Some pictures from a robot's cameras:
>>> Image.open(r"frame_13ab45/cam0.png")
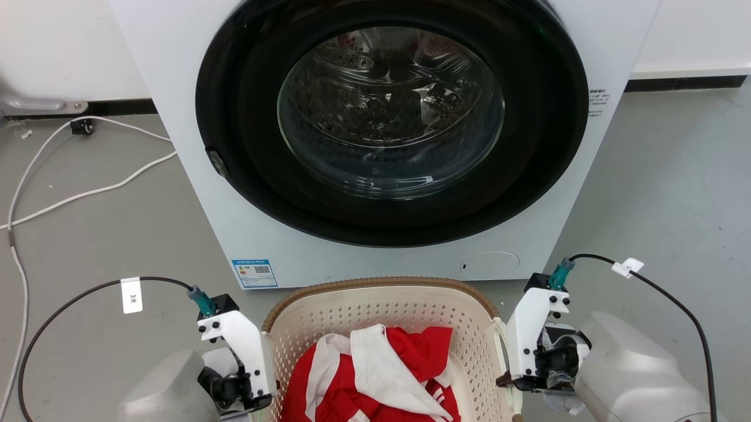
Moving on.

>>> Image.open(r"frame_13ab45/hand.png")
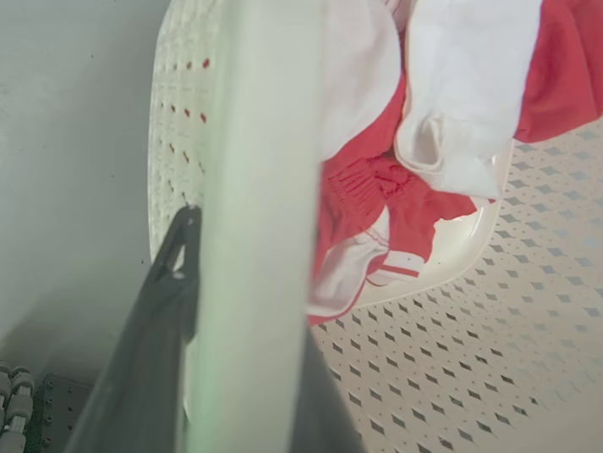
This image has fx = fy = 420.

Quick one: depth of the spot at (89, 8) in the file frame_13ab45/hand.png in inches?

around 12.6in

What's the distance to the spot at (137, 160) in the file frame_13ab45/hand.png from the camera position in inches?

around 14.9in

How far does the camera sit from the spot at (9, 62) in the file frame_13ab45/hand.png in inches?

around 12.0in

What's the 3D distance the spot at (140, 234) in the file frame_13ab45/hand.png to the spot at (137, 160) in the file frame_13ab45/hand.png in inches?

around 3.1in

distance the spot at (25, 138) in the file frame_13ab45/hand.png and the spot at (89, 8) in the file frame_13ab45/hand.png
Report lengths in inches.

around 5.1in

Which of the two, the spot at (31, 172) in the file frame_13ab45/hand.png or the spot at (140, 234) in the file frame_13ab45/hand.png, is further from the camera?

the spot at (140, 234) in the file frame_13ab45/hand.png

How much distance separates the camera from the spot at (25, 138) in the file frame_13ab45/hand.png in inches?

around 13.0in

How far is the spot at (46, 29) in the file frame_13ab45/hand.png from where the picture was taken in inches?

around 12.2in

